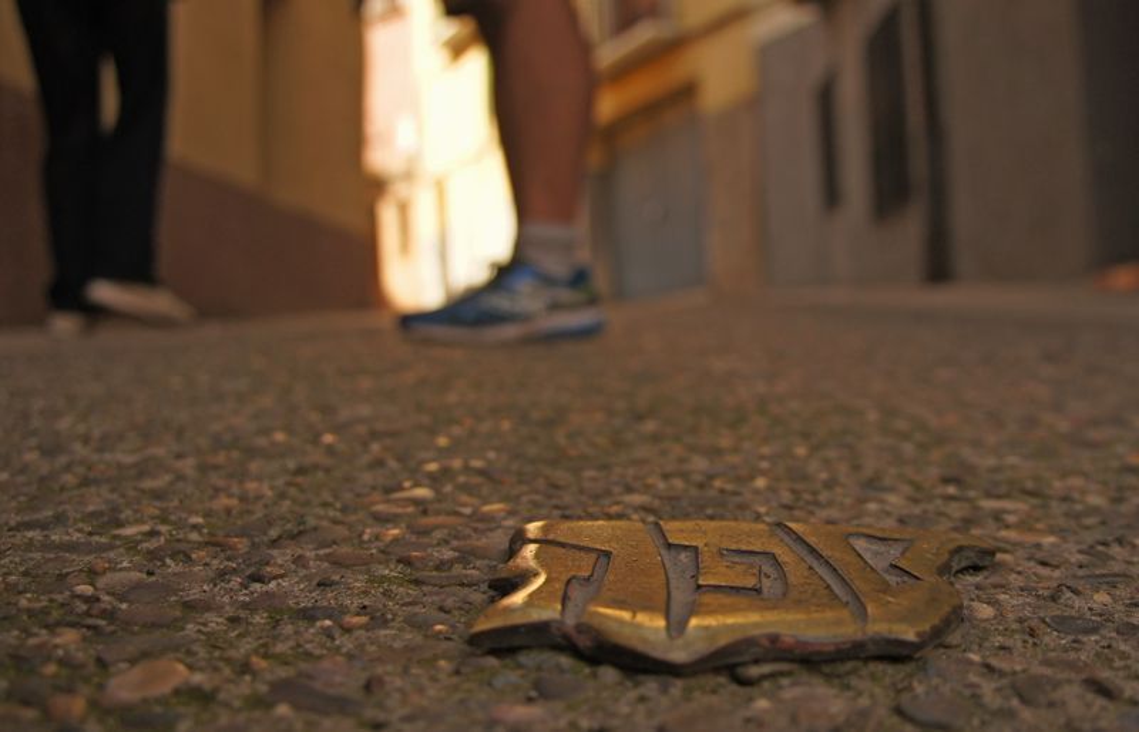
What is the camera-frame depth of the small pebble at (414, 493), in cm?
92.8
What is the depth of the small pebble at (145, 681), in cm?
52.5
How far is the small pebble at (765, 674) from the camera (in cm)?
55.5
